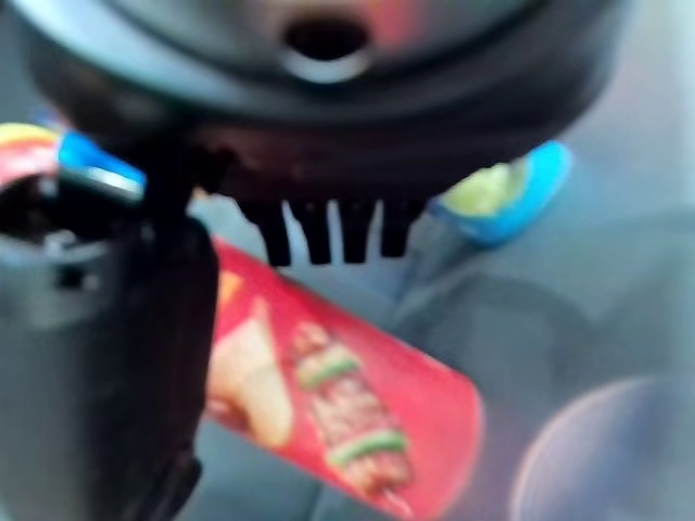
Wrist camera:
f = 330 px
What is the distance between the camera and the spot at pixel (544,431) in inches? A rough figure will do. 4 in
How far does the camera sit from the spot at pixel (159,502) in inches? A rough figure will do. 3 in
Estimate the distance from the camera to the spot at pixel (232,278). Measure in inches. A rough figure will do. 4 in
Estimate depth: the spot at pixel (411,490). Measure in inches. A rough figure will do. 4 in
